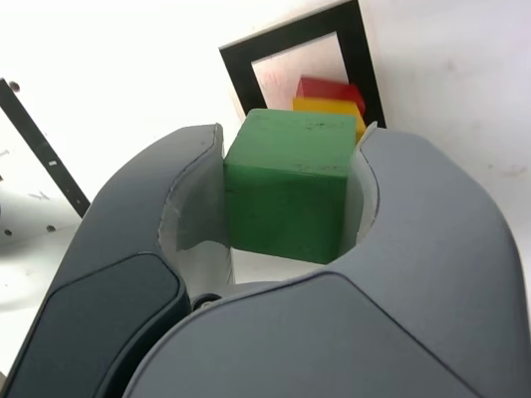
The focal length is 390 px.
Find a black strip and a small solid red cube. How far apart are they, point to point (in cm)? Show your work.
Black strip: at (0, 90), depth ≈ 31.6 cm
Small solid red cube: at (312, 87), depth ≈ 27.2 cm
Gap across the image ≈ 24.5 cm
Depth gap = 31.6 - 27.2 = 4.4 cm
Straight-line distance = √(gap across the image² + depth gap²) = √(24.5² + 4.4²) = 24.9 cm
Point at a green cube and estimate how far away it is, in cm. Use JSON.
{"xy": [306, 209], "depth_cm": 11.3}
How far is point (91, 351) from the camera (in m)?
0.060
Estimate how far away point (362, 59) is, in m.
0.270
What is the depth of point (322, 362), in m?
0.051
